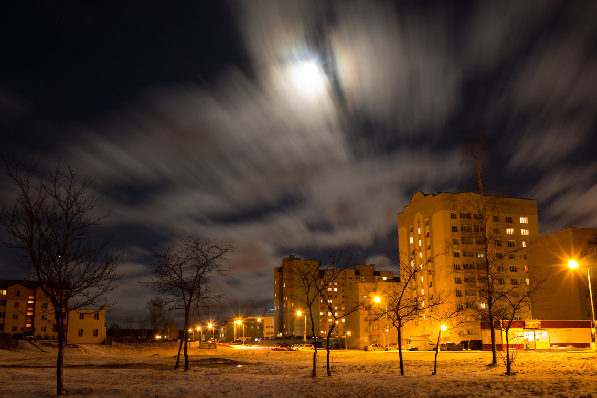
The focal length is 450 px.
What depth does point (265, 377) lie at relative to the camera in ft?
69.9

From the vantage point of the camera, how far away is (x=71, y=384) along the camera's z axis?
697 inches

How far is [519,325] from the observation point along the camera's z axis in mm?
56506

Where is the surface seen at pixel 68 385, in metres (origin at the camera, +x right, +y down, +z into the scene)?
(-8.93, 7.26, 17.25)

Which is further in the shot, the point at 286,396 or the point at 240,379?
the point at 240,379

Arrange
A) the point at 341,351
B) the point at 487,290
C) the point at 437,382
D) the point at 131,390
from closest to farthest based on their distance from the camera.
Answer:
the point at 131,390
the point at 437,382
the point at 487,290
the point at 341,351

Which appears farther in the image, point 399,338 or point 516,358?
point 516,358

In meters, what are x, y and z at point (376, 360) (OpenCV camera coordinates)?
(6.18, 12.75, 35.33)

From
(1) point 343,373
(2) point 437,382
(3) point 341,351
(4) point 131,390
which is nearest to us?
(4) point 131,390

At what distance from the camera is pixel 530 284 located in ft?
98.5

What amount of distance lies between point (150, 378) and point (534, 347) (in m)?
50.1

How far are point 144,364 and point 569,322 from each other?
177 feet

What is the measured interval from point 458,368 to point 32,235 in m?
23.5

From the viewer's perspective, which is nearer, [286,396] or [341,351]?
[286,396]

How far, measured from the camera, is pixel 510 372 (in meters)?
21.9

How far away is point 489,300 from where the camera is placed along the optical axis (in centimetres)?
2877

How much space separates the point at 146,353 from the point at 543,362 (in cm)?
5597

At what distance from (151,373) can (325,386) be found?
9.84 metres

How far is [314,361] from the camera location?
22221 mm

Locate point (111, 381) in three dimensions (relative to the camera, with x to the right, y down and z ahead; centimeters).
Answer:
(-791, 774, 1878)

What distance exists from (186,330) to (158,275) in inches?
191

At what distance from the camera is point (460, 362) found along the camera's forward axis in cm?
3062

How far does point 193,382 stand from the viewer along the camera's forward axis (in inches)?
733
